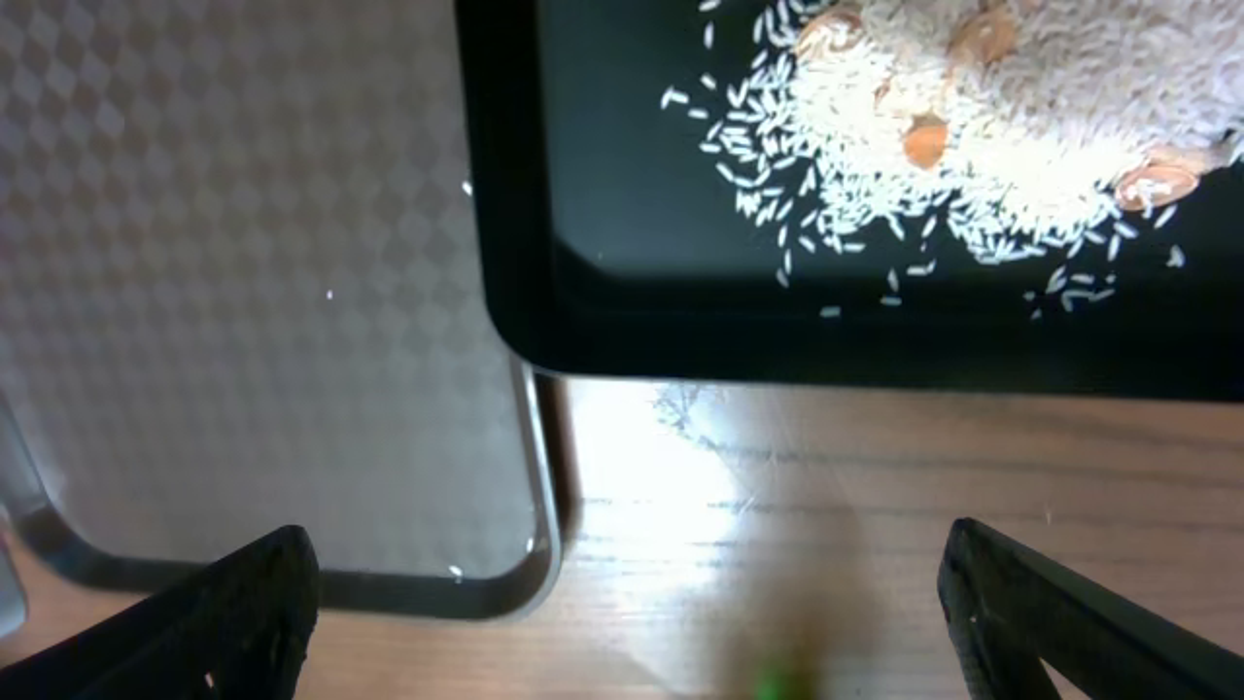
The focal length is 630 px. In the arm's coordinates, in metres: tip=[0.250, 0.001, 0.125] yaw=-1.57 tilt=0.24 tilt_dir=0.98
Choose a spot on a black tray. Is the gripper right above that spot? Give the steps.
Black tray: pixel (632, 288)
Spot straight below the gripper: (691, 349)
Gap right in the picture ~ -0.023 m
Gap up in the picture ~ 0.015 m
Picture right, in the arm's axes = (cos(yaw), sin(yaw)) = (cos(-1.57), sin(-1.57)) = (0.001, -1.000)
Picture up, in the arm's axes = (-sin(yaw), cos(yaw)) = (1.000, 0.001)
Move = gap right * picture right + gap up * picture up = -0.023 * (0.001, -1.000) + 0.015 * (1.000, 0.001) = (0.015, 0.023) m
Target = tip + move = (0.250, 0.001) + (0.015, 0.023) = (0.265, 0.024) m
Length of the move = sqrt(0.015**2 + 0.023**2) = 0.027 m
Lined up (within 0.02 m)? 0.027 >= 0.02, so no
